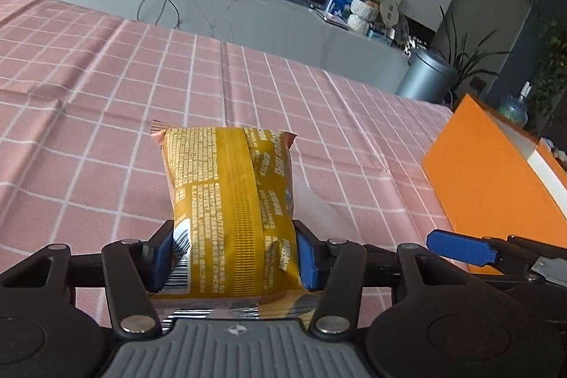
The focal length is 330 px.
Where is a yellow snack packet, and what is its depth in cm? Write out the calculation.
Location: (229, 175)
Edges: (174, 211), (293, 206)
Size in the image = sqrt((293 - 174)**2 + (211 - 206)**2) = 119 px
Actual size ~ 5.0 cm
Distance = focal length * actual size / size in the image = 330 * 5.0 / 119 = 13.9 cm
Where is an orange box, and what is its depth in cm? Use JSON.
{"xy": [497, 181], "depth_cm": 25.6}
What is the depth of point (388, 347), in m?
0.050
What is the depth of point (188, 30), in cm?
143.6
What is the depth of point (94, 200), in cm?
21.2
